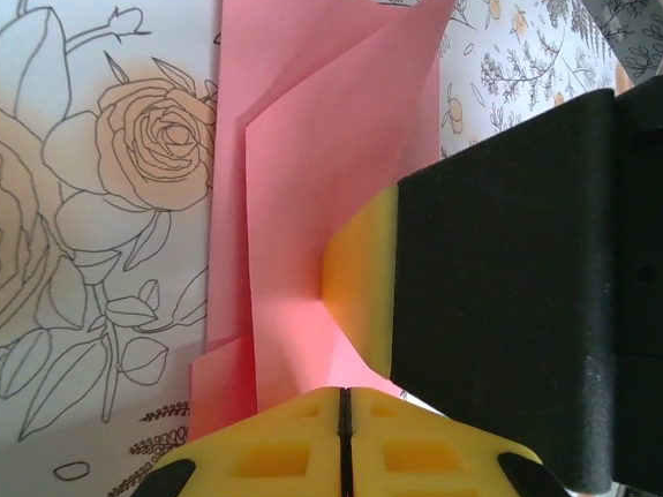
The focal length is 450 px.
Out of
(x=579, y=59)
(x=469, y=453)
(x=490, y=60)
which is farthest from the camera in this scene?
(x=579, y=59)

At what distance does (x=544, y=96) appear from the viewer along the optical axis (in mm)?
245

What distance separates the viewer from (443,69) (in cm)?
16.6

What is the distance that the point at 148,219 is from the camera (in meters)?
0.086

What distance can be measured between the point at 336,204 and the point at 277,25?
46 mm

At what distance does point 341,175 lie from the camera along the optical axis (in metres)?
0.120

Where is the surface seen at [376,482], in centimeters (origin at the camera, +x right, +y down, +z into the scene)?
(0.6, 3.0, 5.7)

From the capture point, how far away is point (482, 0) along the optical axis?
0.628ft

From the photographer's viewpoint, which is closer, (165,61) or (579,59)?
(165,61)

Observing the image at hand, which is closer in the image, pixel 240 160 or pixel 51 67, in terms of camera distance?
pixel 51 67

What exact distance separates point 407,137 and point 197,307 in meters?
0.089

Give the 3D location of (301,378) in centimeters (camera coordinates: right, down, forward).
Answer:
(-0.7, 3.1, 10.9)

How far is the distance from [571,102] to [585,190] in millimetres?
14

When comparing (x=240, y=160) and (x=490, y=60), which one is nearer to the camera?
(x=240, y=160)

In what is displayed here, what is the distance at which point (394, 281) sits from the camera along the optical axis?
0.267ft

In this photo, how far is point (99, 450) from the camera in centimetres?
8.0

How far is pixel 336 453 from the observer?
0.212ft

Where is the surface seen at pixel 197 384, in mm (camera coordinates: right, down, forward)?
(-28, 28, 93)

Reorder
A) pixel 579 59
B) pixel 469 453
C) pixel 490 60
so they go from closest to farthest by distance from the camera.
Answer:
pixel 469 453 < pixel 490 60 < pixel 579 59

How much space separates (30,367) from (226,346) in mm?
36

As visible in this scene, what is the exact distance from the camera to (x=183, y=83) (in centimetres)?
9.2

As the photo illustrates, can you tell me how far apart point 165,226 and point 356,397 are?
50 millimetres
